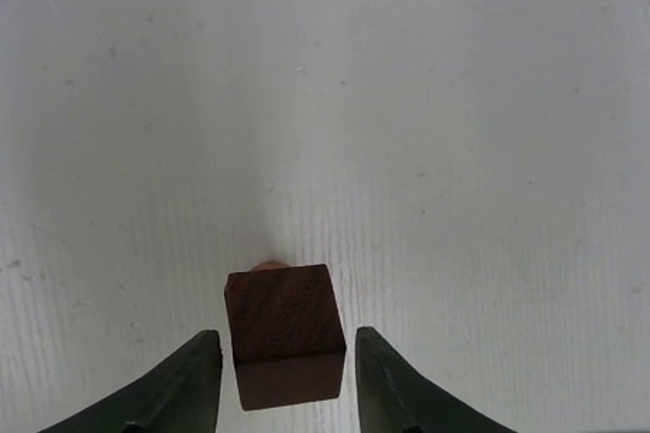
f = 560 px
### How wide should I open the fingers to get around the dark brown cube-like block? Reply in plain English.
I'd estimate 2.9 cm.

